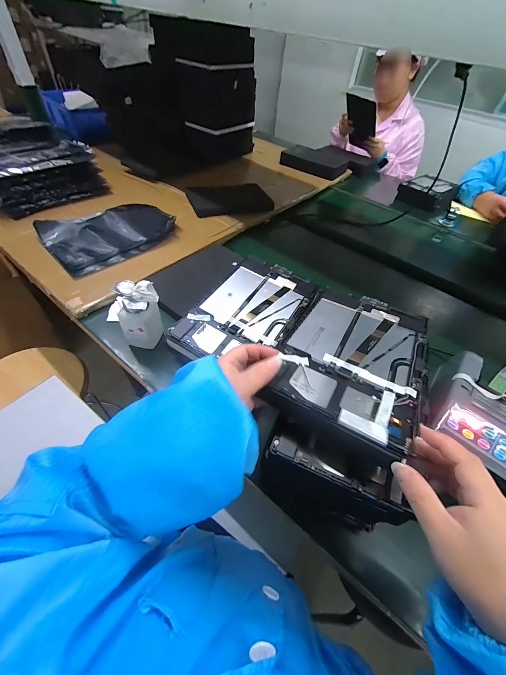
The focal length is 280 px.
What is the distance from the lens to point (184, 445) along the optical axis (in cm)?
22.3

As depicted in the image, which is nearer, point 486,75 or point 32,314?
point 32,314

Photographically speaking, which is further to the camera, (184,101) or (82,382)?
(184,101)

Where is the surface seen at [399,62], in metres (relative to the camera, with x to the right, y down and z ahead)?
(0.607, -1.136, 1.145)

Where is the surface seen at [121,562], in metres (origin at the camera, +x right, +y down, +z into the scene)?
(-0.099, 0.169, 0.208)

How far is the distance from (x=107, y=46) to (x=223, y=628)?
177.2 centimetres

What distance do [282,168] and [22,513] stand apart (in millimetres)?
1258

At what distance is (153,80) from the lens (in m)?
0.947

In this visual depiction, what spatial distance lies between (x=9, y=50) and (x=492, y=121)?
6.698ft

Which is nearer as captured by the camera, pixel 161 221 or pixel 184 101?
pixel 161 221

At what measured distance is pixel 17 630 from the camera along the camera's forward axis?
149 millimetres

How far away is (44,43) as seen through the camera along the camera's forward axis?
1.678 metres

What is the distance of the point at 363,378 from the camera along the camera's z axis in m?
0.288

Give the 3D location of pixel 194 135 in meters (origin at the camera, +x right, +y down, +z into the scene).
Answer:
(-0.229, -0.783, 1.075)

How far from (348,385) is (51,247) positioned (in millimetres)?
708

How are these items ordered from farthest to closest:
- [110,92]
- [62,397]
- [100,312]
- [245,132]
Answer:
1. [245,132]
2. [110,92]
3. [62,397]
4. [100,312]

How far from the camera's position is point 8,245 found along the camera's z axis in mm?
634

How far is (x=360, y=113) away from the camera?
1188mm

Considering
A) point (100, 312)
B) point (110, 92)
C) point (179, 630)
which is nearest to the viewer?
point (179, 630)

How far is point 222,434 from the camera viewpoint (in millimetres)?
225

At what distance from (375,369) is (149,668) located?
0.949 feet

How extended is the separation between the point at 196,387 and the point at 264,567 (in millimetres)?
292

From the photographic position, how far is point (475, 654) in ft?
0.515
